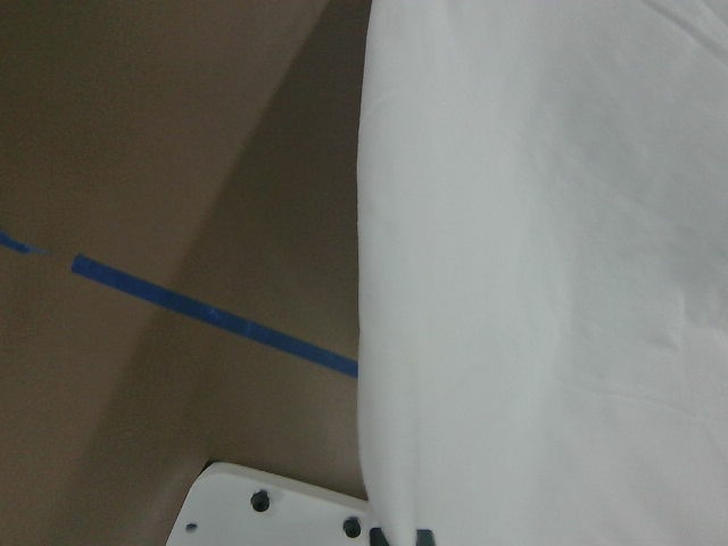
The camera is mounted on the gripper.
- true distance point (288, 97) to point (6, 66) (millimeters): 131
- lens-to-point (259, 505) distance (millimeters): 280
- point (6, 66) z-depth (millimeters): 245
- distance point (54, 61) to point (251, 54) (millimeters): 93
- lens-to-point (251, 54) distance (millimeters): 271
